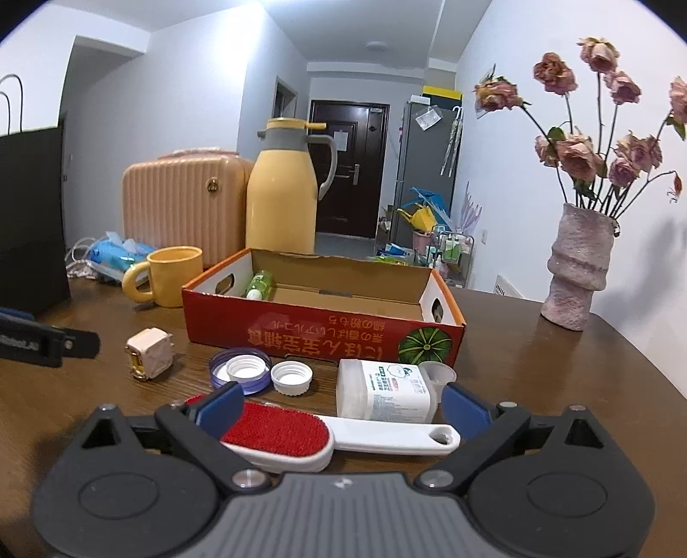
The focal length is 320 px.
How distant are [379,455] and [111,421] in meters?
0.220

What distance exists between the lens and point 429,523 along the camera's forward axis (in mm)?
44

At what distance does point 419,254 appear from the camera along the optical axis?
2.695m

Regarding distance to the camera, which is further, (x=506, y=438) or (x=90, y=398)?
(x=90, y=398)

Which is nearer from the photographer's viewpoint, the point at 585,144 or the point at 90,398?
the point at 90,398

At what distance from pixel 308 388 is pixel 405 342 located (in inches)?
4.45

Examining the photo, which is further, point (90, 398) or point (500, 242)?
point (500, 242)

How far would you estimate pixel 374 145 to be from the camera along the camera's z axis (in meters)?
4.218

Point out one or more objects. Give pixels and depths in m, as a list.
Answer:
- red cardboard box (326, 331): 0.340 m
- red-faced lint brush (326, 434): 0.228 m
- white cap (246, 368): 0.308 m
- green bottle (261, 284): 0.497 m
- yellow thermos (286, 189): 0.539 m
- white plastic container (384, 397): 0.254 m

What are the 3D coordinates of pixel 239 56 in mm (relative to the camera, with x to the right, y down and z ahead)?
(-959, -2303, 2108)

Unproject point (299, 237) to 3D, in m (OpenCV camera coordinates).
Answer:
(-0.084, -0.137, 0.587)

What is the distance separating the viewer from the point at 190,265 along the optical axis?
1.475ft

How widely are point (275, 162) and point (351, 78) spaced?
14.994 feet

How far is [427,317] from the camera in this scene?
48.1cm

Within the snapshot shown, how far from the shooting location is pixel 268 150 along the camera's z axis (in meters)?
0.530

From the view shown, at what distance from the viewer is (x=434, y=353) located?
0.338 meters

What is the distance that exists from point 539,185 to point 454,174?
6.086ft

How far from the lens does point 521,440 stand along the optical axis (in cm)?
7.7
